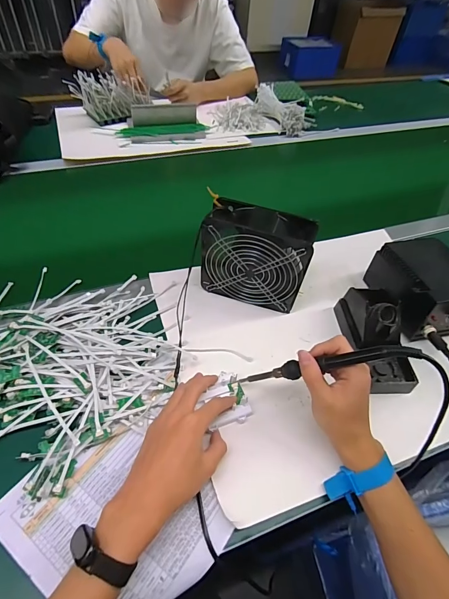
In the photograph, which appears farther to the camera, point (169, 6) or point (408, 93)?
point (408, 93)

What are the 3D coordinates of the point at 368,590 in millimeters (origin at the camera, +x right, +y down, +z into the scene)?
(206, 417, 472)

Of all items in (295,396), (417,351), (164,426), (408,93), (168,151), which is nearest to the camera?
(417,351)

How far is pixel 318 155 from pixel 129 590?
3.496 ft

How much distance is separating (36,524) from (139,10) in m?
1.308

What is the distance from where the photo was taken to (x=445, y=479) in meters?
0.560

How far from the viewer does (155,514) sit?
0.963ft

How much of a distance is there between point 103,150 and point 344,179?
0.683 meters

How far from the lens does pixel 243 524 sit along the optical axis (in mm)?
337

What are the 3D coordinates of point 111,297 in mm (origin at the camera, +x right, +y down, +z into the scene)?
(-176, -2, 517)

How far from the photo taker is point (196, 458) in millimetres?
330

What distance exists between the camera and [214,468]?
0.346 metres

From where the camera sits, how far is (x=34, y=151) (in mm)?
830

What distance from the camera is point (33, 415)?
0.391 m

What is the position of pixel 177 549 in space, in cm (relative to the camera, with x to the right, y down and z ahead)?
(-4.6, 24.7, 32.4)

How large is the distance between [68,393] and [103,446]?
78 mm

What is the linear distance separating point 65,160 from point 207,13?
69.2cm

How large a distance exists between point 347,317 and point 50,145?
83.6cm

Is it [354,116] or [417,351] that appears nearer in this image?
[417,351]

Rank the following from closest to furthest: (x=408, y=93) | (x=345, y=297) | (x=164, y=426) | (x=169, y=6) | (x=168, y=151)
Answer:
1. (x=164, y=426)
2. (x=345, y=297)
3. (x=168, y=151)
4. (x=169, y=6)
5. (x=408, y=93)

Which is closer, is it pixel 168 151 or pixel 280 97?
pixel 168 151

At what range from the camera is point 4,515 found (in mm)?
330

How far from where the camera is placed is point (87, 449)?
14.96 inches
